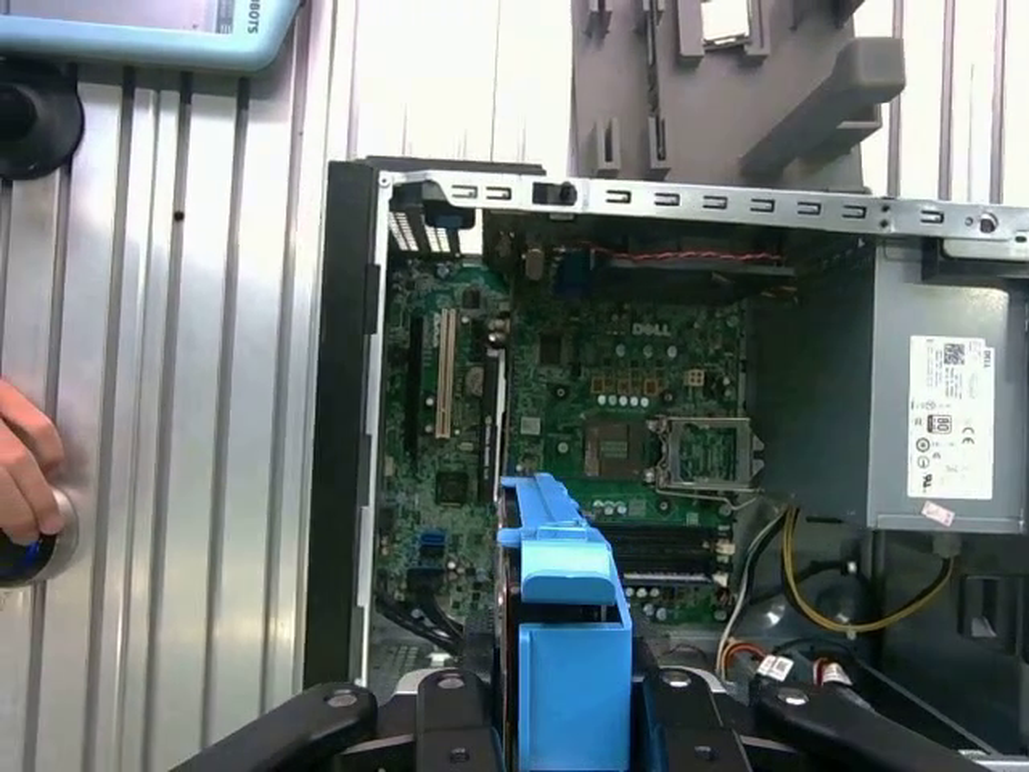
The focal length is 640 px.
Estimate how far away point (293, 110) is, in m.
0.455
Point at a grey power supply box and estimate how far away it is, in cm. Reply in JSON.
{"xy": [949, 404], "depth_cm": 30.4}
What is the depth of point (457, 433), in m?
0.434
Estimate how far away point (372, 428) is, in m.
0.282
